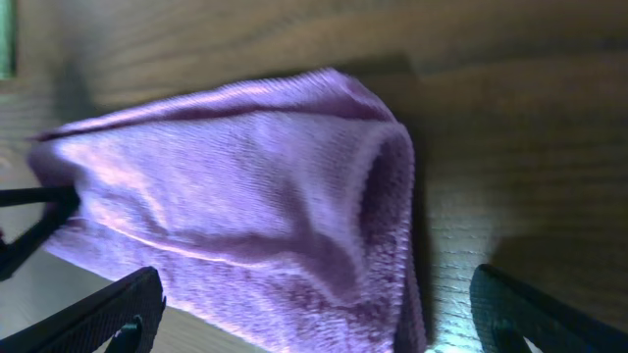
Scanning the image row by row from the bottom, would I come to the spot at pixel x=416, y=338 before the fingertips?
yes

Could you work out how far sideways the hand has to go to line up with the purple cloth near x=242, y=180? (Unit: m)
0.031 m to the left

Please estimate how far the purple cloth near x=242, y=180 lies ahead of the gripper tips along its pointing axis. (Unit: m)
0.058 m

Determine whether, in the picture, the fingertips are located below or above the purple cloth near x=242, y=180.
below

